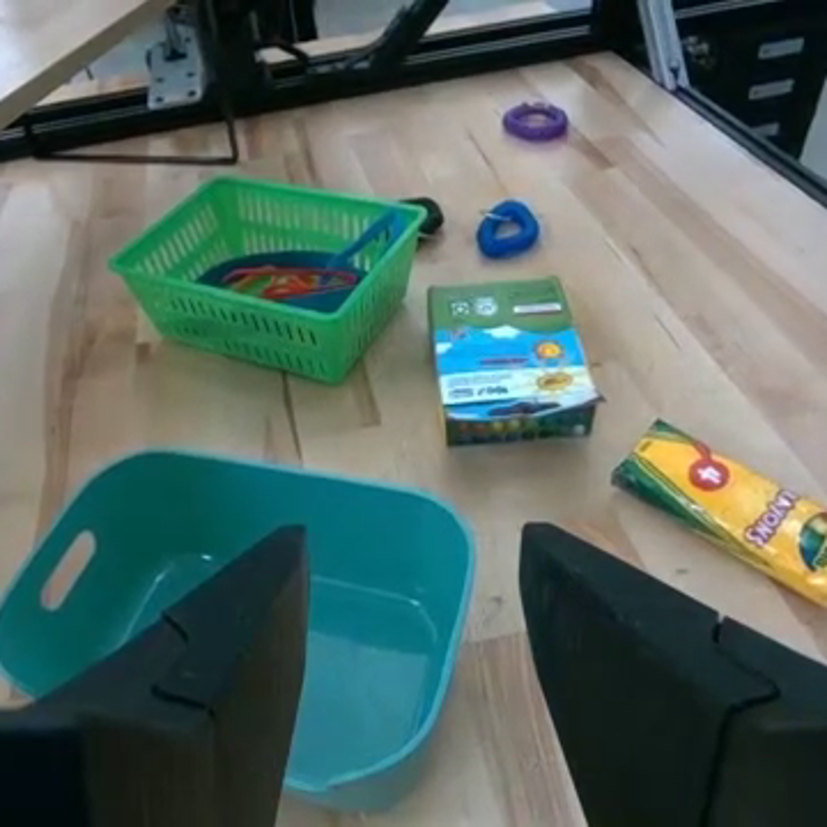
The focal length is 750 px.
[INFO] the crayon box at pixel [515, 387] lateral offset from the jaws (inches; use signs: + is right): 2.6
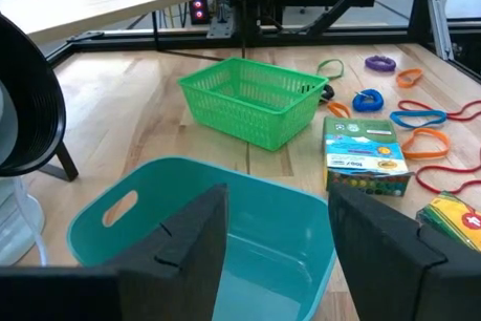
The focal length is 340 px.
[INFO] the green basket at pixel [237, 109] lateral offset from the jaws (inches; positive means right): -1.0
